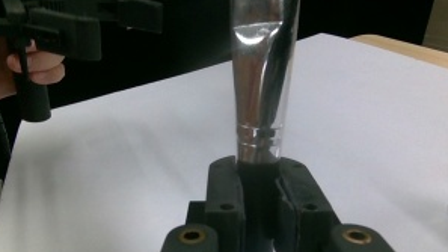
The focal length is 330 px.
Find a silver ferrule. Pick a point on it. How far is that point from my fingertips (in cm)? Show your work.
Where the fingertips would meet: at (251, 188), depth ≈ 11.2 cm
Silver ferrule: at (264, 2), depth ≈ 7.1 cm
Forward = object depth − fingertip depth = 7.1 − 11.2 = -4.1 cm
Right of the fingertips ≈ 0.0 cm
Down from the fingertips ≈ -4.4 cm
Straight-line distance = √(forward² + right² + down²) = √((-4.1)² + 0.0² + (-4.4)²) = 6.0 cm
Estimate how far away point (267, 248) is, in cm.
9.1
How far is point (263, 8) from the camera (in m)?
0.067
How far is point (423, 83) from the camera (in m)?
0.363
